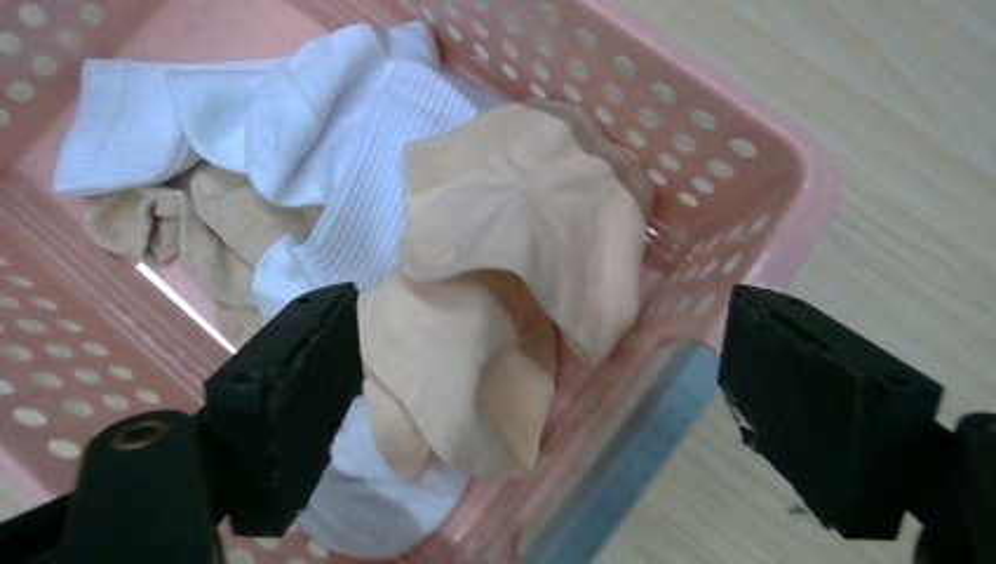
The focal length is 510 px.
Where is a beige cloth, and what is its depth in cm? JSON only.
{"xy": [529, 196], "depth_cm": 18.1}
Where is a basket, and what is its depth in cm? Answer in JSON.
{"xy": [109, 356], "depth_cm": 20.4}
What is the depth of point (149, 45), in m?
0.243
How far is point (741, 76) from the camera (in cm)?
23.3
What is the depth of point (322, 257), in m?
0.183
